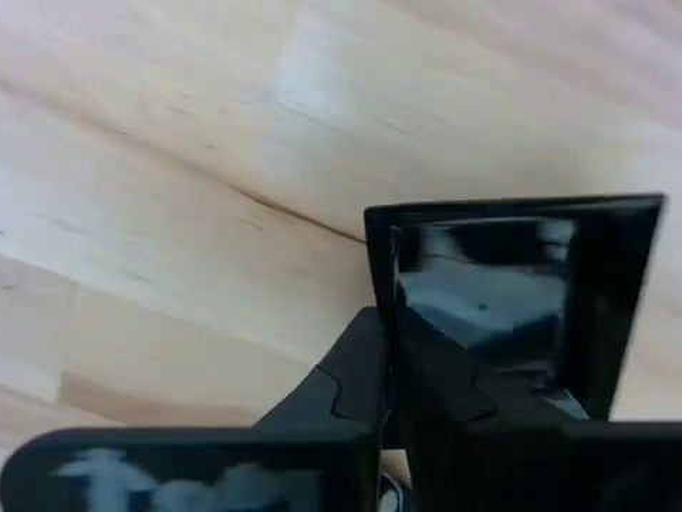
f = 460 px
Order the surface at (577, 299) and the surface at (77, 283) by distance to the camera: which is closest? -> the surface at (577, 299)
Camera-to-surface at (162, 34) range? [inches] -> about 3.9 inches
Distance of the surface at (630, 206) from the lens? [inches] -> about 3.9 inches
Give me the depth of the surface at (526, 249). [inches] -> about 4.0 inches
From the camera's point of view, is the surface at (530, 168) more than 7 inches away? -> no
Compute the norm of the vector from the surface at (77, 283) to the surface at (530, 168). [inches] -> about 4.7 inches
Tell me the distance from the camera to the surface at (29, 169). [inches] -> about 4.5 inches
